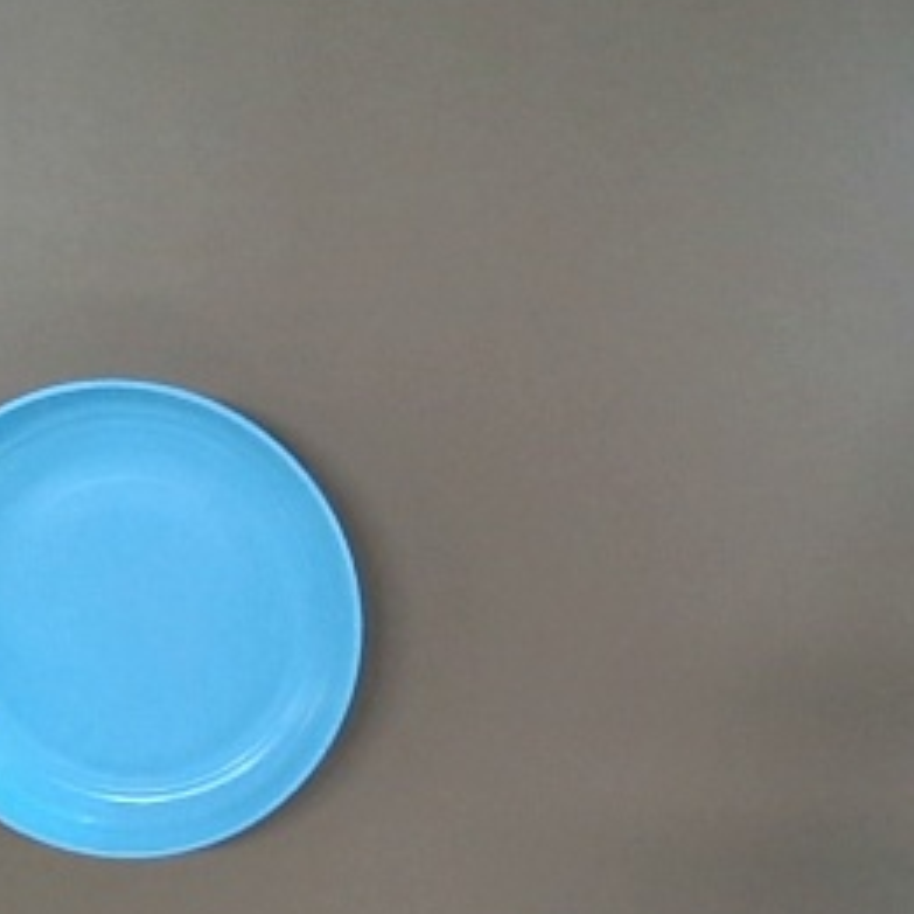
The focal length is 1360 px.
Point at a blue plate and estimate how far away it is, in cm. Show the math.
Pixel: (117, 586)
Opposite edges: (120, 383), (120, 856)
Size in the image = 856 - 383 = 473 px
Real size ≈ 19.8 cm
Depth = focal length · real size / size in the image = 1360 · 19.8 / 473 = 56.9 cm
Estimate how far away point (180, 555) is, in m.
0.569
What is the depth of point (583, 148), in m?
0.539
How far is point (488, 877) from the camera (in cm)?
58.6
